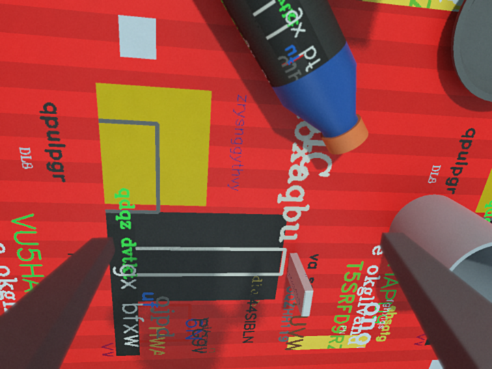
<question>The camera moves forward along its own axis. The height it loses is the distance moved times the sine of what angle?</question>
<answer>65°</answer>
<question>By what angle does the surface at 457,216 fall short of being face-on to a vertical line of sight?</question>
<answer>88°</answer>
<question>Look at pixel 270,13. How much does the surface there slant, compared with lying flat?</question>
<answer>21°</answer>
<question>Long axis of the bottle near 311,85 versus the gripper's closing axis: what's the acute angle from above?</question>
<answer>59°</answer>
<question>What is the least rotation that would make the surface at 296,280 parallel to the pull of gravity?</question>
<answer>0°</answer>
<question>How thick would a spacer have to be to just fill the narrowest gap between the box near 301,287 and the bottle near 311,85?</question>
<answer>4.1 in</answer>
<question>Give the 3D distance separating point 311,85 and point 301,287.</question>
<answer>6.3 in</answer>
